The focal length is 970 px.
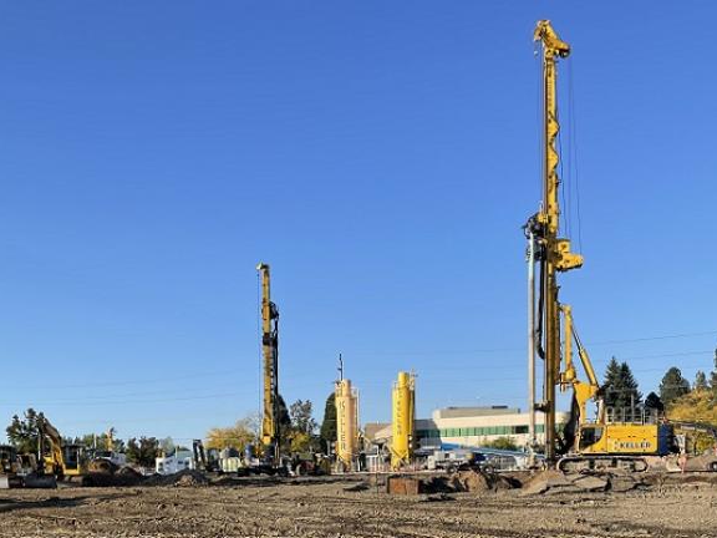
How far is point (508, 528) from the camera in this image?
66.3ft

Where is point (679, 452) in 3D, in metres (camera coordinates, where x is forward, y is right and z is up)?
(44.17, 14.67, -8.41)

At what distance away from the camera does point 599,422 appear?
4427 centimetres

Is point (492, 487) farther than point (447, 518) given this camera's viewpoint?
Yes

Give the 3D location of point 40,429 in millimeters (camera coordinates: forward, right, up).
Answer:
(54805, -18048, -9078)

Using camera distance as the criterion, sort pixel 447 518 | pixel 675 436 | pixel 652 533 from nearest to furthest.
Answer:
pixel 652 533 < pixel 447 518 < pixel 675 436

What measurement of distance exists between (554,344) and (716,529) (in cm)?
2715

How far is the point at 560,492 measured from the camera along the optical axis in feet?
106

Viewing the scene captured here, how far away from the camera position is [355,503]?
28.7 metres

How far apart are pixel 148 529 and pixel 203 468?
44635 mm

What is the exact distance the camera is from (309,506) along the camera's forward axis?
27.8 metres

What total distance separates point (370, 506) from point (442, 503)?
2177mm

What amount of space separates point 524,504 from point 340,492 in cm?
1032

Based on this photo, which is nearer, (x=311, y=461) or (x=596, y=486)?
(x=596, y=486)

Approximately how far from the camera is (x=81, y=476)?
50.9m

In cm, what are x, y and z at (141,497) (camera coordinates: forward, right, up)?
(3467, -780, -820)

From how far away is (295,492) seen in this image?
120ft

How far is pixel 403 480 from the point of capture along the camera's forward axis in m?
33.8

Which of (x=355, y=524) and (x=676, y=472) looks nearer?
(x=355, y=524)

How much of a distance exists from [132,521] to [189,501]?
8.27 meters

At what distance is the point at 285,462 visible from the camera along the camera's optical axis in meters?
70.4

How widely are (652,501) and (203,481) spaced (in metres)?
25.7

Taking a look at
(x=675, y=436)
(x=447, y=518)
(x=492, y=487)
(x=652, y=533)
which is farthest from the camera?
(x=675, y=436)
